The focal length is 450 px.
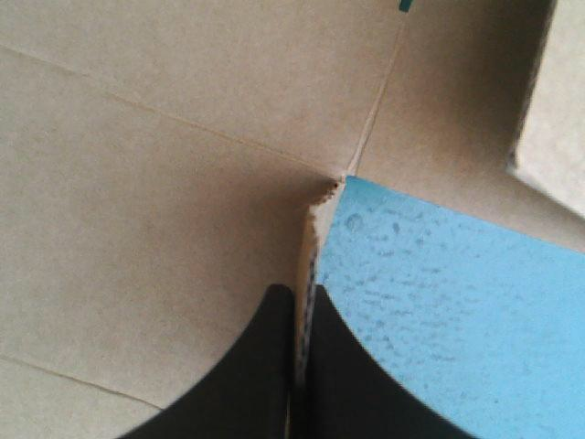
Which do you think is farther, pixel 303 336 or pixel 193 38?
pixel 193 38

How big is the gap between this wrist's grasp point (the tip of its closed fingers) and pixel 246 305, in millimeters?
94

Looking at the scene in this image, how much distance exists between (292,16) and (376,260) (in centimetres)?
11.8

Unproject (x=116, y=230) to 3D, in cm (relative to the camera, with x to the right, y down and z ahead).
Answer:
(-7.7, 1.4, 19.9)

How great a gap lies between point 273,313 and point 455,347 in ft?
0.55

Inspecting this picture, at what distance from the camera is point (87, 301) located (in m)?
0.20

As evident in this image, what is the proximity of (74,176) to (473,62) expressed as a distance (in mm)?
185

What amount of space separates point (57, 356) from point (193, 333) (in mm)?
60

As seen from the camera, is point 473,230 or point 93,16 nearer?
point 93,16

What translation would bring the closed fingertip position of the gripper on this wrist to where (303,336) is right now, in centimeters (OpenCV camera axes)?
(0.1, -0.2, -2.4)

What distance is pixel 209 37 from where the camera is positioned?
0.19 metres

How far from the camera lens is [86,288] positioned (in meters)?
0.20

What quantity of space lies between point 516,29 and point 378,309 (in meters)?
0.15

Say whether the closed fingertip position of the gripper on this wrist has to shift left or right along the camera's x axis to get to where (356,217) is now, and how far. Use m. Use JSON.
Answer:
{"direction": "right", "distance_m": 0.030}

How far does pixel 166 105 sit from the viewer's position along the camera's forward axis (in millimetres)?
195

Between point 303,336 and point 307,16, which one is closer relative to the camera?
point 303,336

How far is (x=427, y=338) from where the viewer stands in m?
0.23

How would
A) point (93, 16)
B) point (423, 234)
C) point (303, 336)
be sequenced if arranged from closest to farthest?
point (303, 336)
point (93, 16)
point (423, 234)

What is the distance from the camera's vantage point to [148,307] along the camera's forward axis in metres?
0.20

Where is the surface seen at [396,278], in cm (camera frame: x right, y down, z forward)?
(5.1, 3.9, 22.2)

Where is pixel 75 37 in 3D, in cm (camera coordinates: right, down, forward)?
(-8.8, -6.6, 18.6)

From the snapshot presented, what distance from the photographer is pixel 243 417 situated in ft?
0.21

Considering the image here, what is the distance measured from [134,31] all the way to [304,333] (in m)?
0.15

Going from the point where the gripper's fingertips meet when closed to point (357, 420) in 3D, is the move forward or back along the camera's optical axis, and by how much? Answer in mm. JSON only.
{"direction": "back", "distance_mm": 59}

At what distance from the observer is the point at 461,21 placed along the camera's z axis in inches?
8.14

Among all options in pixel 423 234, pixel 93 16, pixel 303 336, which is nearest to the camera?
pixel 303 336

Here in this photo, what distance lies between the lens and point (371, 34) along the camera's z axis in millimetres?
203
